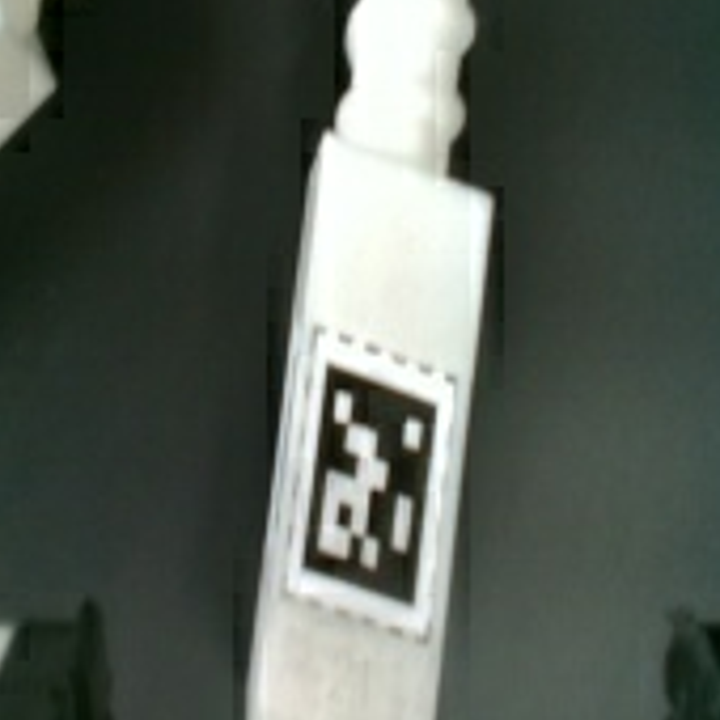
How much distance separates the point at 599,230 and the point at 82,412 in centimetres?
11.2

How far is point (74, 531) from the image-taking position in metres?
0.134

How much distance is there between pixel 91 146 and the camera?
0.133 meters

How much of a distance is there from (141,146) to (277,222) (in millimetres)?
29

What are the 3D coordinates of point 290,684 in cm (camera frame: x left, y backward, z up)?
(1.1, -11.0, -3.0)

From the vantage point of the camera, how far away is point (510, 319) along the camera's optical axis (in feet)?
0.482

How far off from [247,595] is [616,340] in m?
0.086

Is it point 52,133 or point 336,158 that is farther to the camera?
point 52,133

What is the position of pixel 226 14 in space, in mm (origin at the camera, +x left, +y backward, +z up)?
(28, -136, 40)

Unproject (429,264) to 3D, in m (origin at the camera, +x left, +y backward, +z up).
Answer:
(-0.012, -0.113, 0.009)

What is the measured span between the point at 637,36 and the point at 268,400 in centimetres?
9.3

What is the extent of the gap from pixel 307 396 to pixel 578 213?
7.2 cm

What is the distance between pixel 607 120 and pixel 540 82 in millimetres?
16

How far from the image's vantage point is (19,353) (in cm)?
13.1

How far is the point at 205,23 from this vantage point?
0.446 feet

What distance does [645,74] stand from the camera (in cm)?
15.1

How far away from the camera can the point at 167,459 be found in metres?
0.136

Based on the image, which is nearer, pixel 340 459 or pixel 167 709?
pixel 340 459

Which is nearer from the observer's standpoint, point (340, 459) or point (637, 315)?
point (340, 459)

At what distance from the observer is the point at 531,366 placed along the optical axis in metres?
0.148

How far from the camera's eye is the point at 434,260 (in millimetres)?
113
